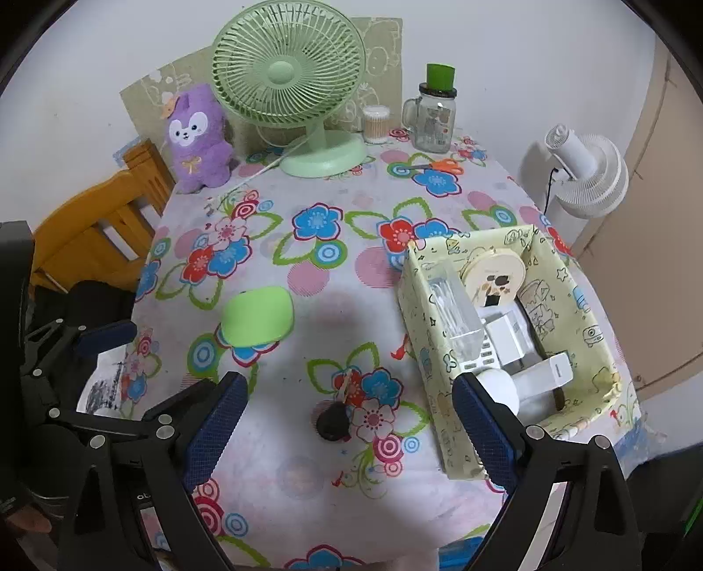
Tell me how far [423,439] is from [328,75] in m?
0.436

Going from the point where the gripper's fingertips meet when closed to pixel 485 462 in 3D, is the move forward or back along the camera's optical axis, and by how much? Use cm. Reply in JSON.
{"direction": "back", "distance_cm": 5.4}

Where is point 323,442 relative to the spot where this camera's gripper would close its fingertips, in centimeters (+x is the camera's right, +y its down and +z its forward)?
(-2.6, 10.1, 10.7)

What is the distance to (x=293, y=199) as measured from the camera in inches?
16.54

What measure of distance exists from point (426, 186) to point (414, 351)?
0.969ft

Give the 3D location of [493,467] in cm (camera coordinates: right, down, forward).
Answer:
(4.8, 5.6, 6.8)

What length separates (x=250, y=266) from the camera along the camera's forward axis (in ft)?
1.155

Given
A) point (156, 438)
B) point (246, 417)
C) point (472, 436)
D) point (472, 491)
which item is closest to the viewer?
point (156, 438)

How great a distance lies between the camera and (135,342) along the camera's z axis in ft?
0.990

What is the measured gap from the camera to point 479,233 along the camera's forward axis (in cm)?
22.7

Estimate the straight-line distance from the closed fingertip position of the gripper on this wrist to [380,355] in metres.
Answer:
0.153

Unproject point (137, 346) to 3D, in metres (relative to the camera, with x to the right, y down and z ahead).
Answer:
(-0.306, 0.066, 0.298)

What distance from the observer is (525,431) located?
6.6 cm

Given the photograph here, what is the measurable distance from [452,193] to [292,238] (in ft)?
0.882

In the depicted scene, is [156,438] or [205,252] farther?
[205,252]

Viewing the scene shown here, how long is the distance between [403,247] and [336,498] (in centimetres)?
30.5

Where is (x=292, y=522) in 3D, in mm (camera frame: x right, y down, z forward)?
(-55, 215, 194)

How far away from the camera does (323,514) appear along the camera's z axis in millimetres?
198

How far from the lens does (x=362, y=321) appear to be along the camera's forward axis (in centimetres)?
30.0

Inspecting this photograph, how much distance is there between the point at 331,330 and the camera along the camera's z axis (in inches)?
11.66

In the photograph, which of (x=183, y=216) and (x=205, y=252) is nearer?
(x=205, y=252)

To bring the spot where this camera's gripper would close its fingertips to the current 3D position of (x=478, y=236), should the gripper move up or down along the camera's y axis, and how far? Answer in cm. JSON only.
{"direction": "up", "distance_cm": 9.6}

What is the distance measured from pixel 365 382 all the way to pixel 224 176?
47.2cm

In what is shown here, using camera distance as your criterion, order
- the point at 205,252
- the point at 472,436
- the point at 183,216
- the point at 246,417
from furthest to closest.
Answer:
the point at 183,216 > the point at 205,252 > the point at 246,417 > the point at 472,436

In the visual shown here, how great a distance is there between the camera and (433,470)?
21.3cm

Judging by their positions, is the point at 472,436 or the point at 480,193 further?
the point at 480,193

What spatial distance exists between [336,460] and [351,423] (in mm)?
40
